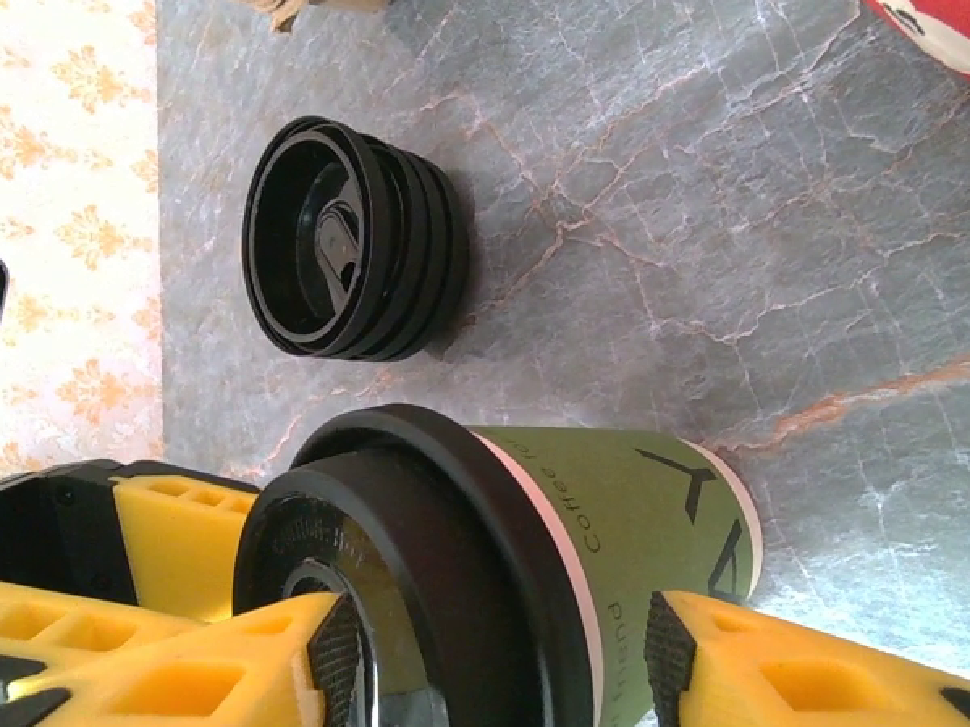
Q: How much should the claw move across and up or down to aim at the lid at pixel [427, 550]? (Unit: centimetres) Use signs: + is right and up.
A: [-1, 1]
Q: depth from camera for the lid at pixel [427, 550]
(Unit: centimetres)
A: 9
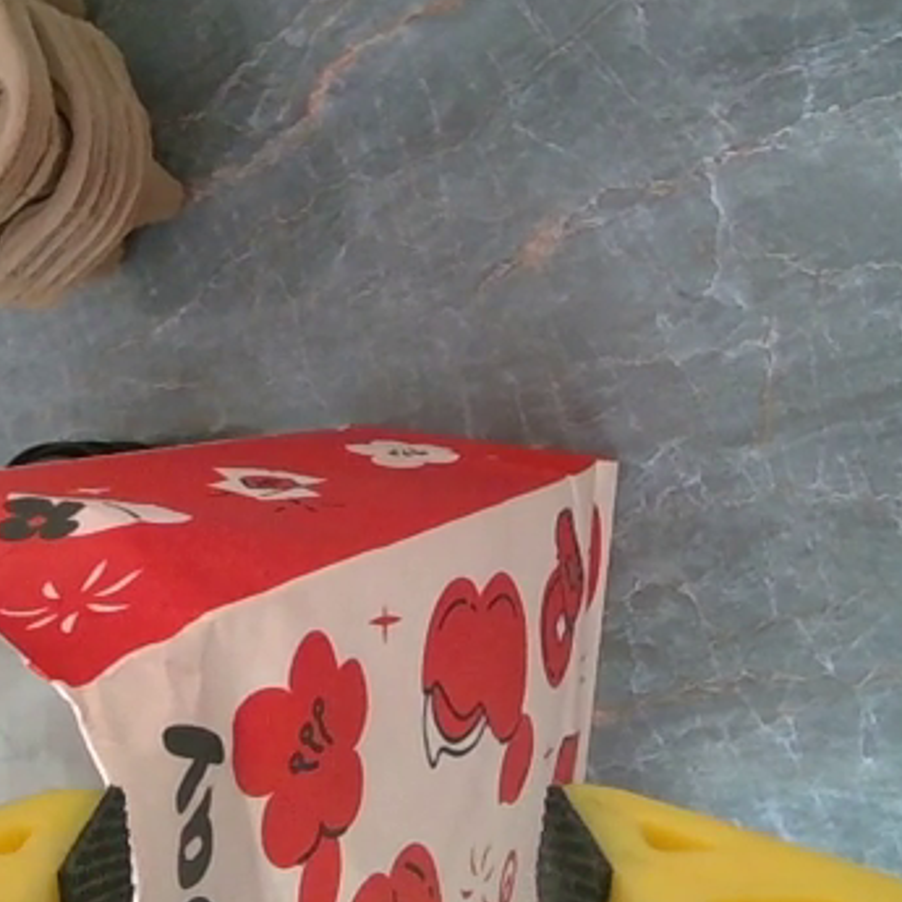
Q: depth from camera for the paper bag at pixel [346, 586]
(Unit: centimetres)
A: 18
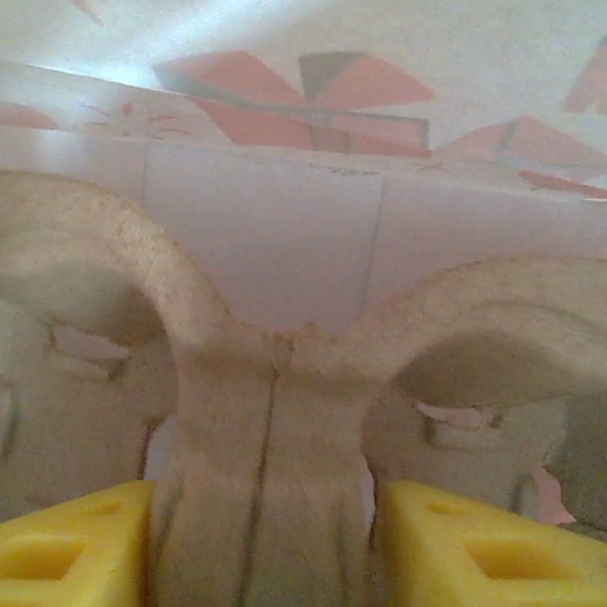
Q: depth from camera for the pulp cup carrier at pixel [272, 388]
(Unit: centimetres)
A: 7
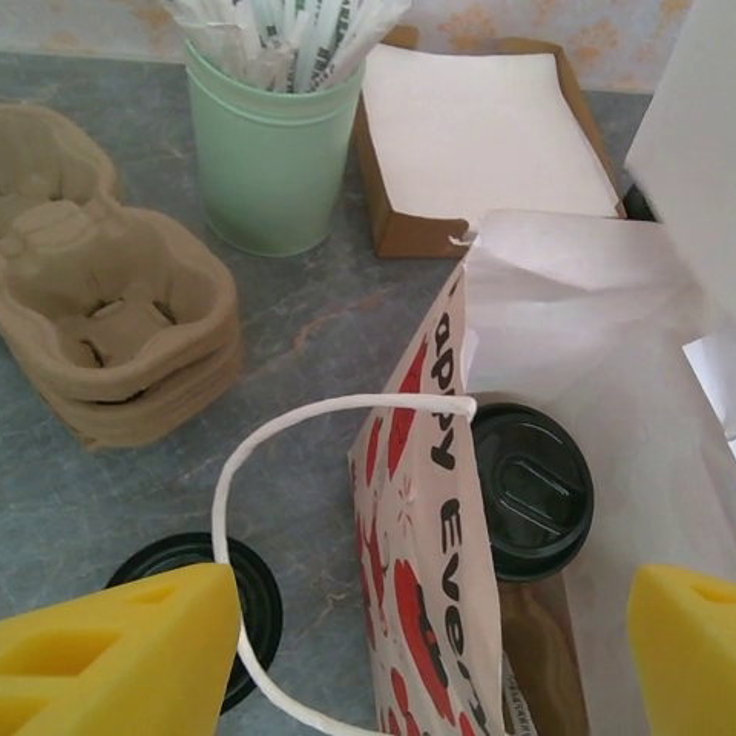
Q: depth from camera for the round black lid
(Unit: centimetres)
A: 29
